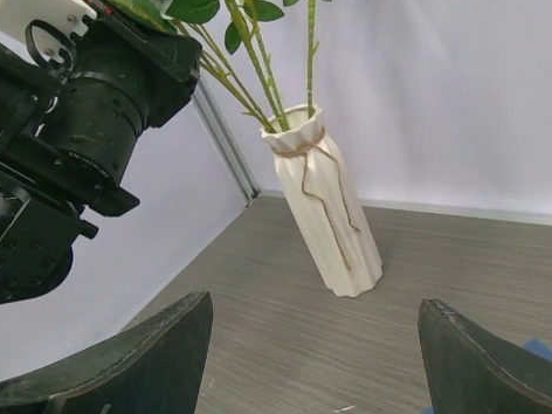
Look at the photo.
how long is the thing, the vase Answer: Around 24.0 centimeters long.
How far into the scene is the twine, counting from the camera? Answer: The depth is 47.9 centimeters.
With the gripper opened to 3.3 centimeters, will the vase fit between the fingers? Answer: No.
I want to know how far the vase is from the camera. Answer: About 49.2 centimeters from the camera.
